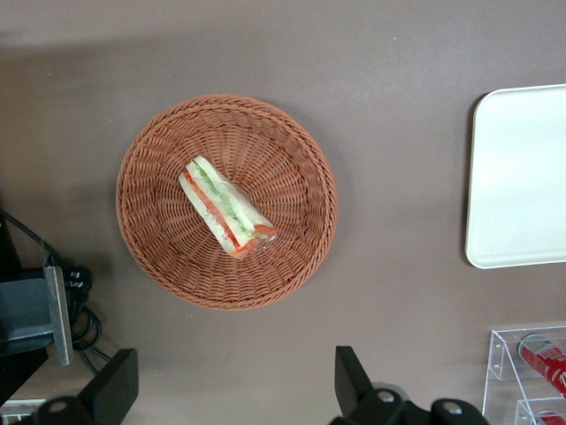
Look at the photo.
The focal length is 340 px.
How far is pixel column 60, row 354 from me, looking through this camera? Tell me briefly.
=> Seen from the camera, pixel column 60, row 354 lies at a depth of 47.2 centimeters.
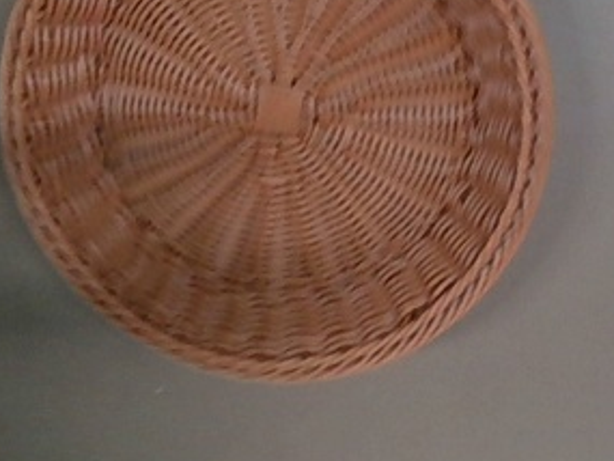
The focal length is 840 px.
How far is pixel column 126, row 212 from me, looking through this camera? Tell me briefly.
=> Seen from the camera, pixel column 126, row 212 lies at a depth of 50.0 centimeters.
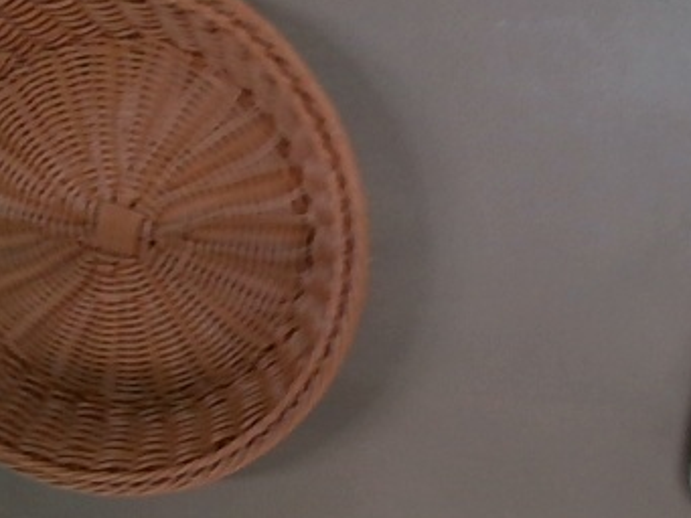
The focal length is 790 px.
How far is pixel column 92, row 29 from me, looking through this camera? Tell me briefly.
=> Seen from the camera, pixel column 92, row 29 lies at a depth of 44.4 centimeters.
